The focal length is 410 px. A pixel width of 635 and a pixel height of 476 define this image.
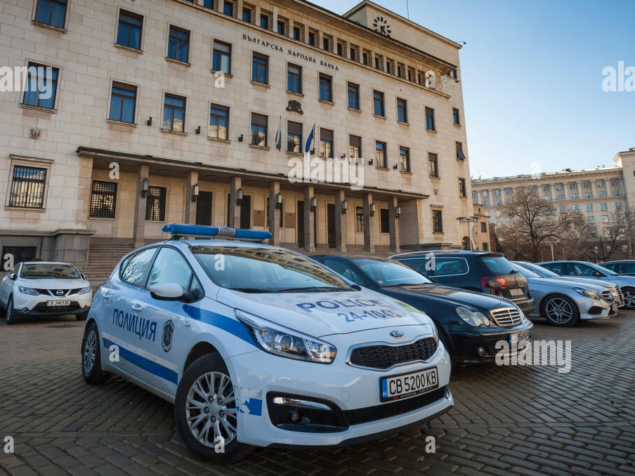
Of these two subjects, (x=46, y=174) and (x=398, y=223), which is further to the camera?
(x=398, y=223)

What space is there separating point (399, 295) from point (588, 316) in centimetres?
605

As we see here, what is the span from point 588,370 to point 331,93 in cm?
2559

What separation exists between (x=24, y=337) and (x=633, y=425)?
9.98 metres

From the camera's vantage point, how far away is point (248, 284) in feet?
12.2

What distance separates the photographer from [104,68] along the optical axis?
20.0 m

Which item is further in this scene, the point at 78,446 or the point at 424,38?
the point at 424,38

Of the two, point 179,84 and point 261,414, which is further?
point 179,84

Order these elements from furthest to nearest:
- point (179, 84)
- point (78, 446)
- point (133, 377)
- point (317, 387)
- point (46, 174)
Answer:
point (179, 84), point (46, 174), point (133, 377), point (78, 446), point (317, 387)

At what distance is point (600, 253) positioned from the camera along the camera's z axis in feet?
182

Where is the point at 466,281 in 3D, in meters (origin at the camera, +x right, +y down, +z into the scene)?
(2.70, 0.77, 7.49)

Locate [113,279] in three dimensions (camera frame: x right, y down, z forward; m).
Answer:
(-2.48, 0.48, 5.15)

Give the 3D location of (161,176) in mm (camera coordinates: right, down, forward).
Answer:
(-8344, -3338, 22088)

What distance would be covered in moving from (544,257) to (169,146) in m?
60.2

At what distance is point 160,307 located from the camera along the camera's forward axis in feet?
12.6

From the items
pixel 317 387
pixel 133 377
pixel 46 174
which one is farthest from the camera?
pixel 46 174

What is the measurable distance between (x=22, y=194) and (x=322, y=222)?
16.3 meters

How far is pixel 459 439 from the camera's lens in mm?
3561

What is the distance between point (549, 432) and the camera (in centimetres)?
370

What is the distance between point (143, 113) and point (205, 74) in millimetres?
4355

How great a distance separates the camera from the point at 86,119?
763 inches

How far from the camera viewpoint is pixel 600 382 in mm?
5183

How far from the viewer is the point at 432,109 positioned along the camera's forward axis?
3446 centimetres
